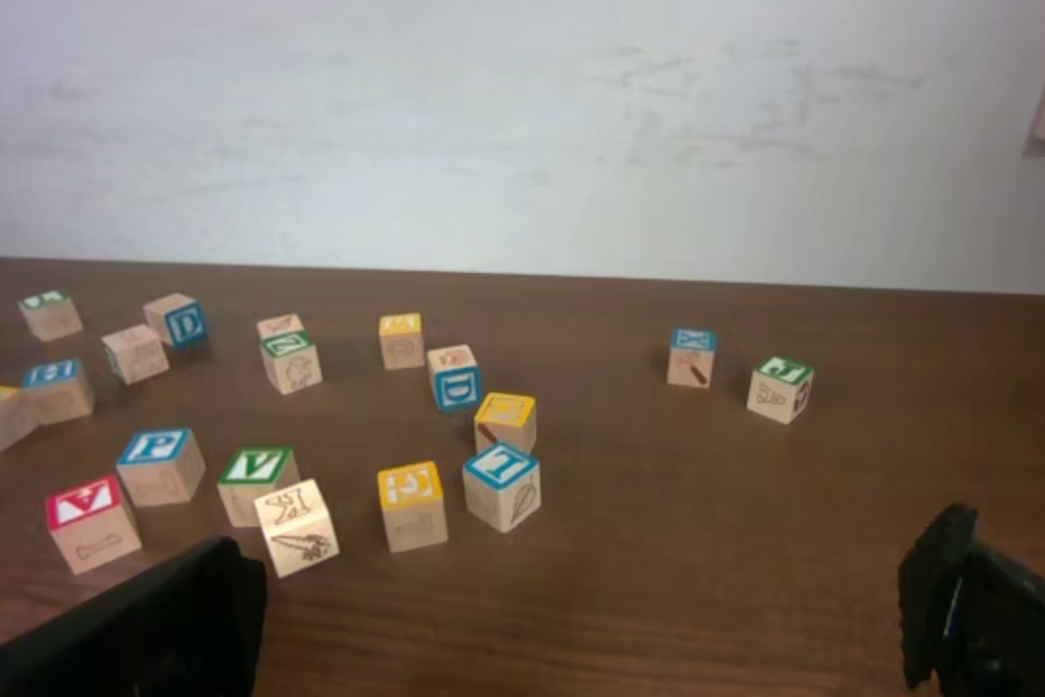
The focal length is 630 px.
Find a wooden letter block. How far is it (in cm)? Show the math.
Pixel: (409, 484)
Edges: (405, 467), (420, 547)
Size in the image = √((420 - 405)² + (547 - 467)²) = 81 px
Physical size ≈ 4.2 cm
Distance = focal length · physical size / size in the image = 630 · 4.2 / 81 = 32.7 cm
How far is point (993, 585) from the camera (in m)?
0.075
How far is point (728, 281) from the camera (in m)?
0.635
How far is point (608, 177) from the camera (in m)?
0.596
